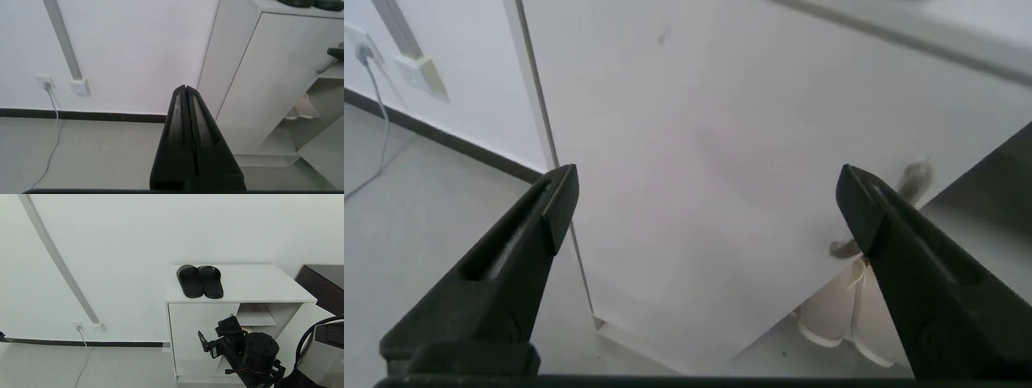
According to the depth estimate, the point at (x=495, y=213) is 79 cm from the camera.
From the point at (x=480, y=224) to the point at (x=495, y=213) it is 4 cm.
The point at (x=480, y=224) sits 79 cm from the camera.
